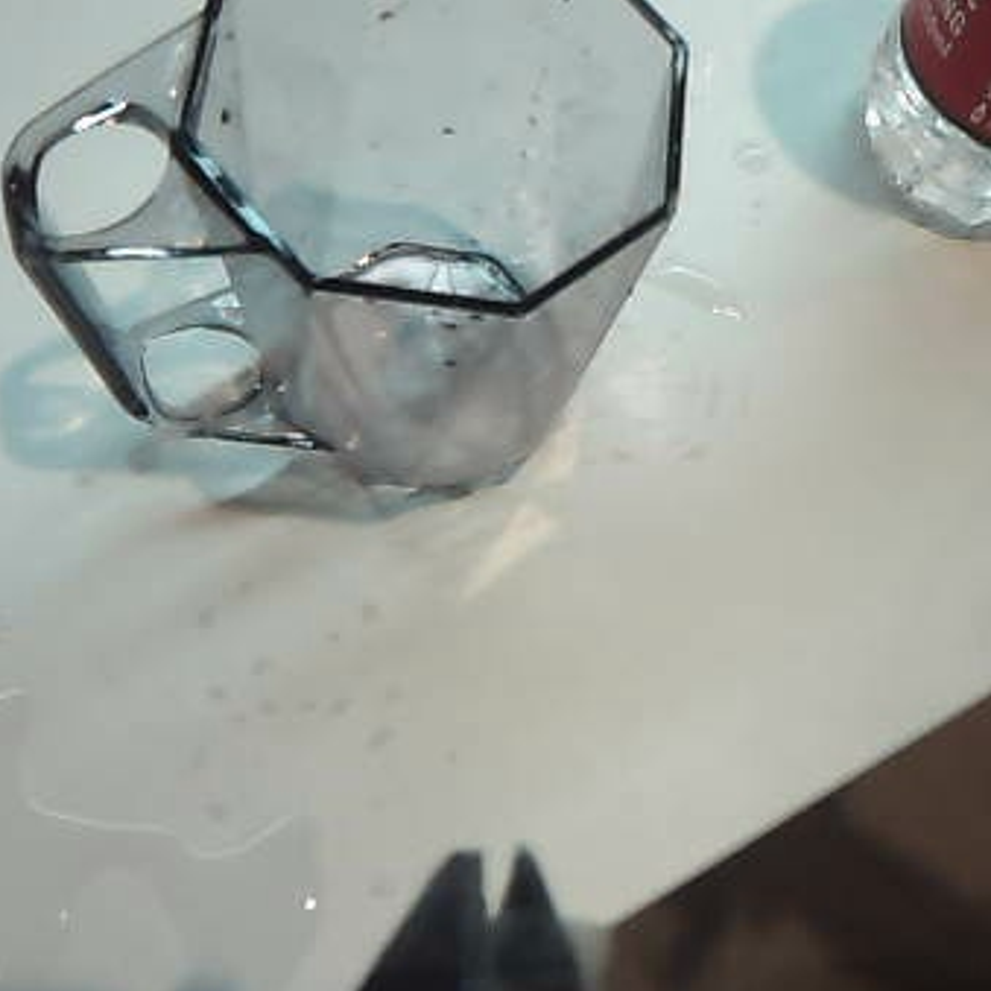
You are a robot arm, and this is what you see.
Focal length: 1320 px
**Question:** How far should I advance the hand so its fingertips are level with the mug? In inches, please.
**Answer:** 8.5

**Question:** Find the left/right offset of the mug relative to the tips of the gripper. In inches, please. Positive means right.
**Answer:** -1.3

